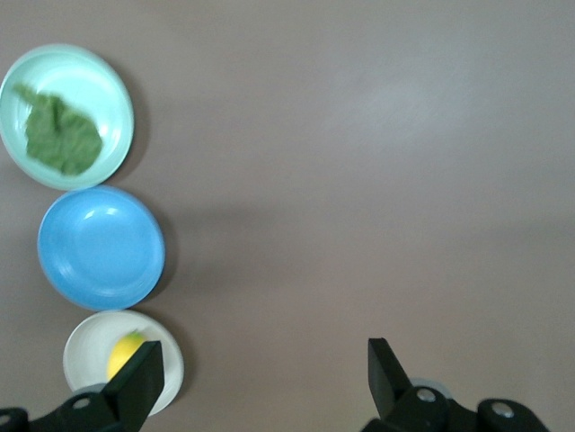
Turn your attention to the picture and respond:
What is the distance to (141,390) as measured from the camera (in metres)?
0.126

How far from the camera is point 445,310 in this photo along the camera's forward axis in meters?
0.559

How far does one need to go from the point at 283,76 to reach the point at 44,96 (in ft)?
1.155

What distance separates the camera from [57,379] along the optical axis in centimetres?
60.4

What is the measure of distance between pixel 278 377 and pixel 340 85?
1.575 ft

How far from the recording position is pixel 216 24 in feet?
1.609

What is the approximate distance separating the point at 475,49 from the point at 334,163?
25.1 centimetres

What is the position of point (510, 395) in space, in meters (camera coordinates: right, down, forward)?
(0.375, 0.302, 0.585)

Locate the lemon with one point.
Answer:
(126,355)

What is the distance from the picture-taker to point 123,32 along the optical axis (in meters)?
0.497

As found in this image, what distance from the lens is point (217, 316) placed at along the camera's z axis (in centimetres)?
57.4

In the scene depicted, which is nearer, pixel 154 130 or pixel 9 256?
pixel 154 130

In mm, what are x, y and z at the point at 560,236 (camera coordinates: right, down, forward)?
(416, 29, 530)

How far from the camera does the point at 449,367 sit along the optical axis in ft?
1.898

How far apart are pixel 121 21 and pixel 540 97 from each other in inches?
24.02

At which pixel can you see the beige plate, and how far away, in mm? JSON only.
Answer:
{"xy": [85, 353], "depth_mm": 576}

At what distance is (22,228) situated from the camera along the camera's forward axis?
21.80 inches

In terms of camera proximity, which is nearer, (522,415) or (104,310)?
(522,415)

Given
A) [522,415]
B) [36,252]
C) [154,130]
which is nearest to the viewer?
[522,415]
